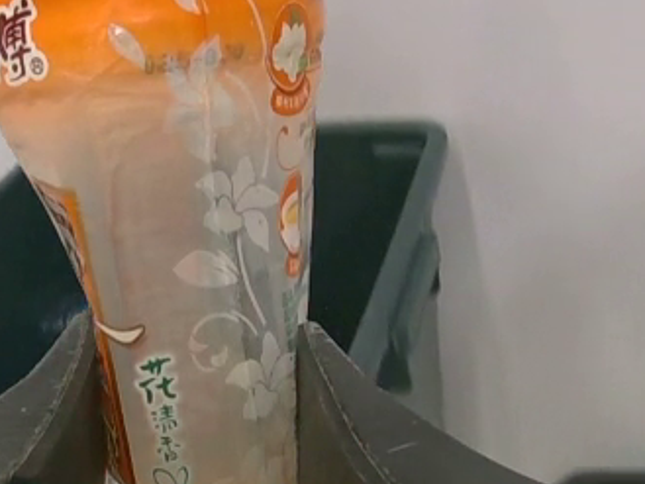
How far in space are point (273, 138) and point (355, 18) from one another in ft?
1.19

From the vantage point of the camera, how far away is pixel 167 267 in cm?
10.8

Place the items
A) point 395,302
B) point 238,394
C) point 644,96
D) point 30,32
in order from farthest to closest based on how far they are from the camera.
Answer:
point 644,96 → point 395,302 → point 238,394 → point 30,32

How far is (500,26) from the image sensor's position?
0.43 m

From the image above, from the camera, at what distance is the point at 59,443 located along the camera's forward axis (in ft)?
0.28

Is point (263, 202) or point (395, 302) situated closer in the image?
point (263, 202)

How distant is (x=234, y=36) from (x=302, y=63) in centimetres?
1.5

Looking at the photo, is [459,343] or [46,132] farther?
[459,343]

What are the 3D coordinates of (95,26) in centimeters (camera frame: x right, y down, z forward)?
(-2.9, -2.8, 9.6)

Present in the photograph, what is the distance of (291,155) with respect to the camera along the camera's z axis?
117 millimetres

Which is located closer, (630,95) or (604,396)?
(630,95)

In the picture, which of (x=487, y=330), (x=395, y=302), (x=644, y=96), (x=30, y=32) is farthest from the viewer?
(x=487, y=330)

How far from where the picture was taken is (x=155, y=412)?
115mm

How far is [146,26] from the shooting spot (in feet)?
0.32

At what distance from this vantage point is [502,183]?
1.609 feet

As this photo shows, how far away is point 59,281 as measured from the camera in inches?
22.80

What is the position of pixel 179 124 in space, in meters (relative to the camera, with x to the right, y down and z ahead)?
(-0.020, -0.016, 0.103)

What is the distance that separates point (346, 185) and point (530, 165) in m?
0.11

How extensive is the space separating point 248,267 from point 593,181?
397mm

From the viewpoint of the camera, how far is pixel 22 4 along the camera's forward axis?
0.10 meters

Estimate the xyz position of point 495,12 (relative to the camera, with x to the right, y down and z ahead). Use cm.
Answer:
(9.1, -12.4, 43.1)

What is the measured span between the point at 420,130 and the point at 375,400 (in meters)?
0.38

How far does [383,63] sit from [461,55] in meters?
0.05
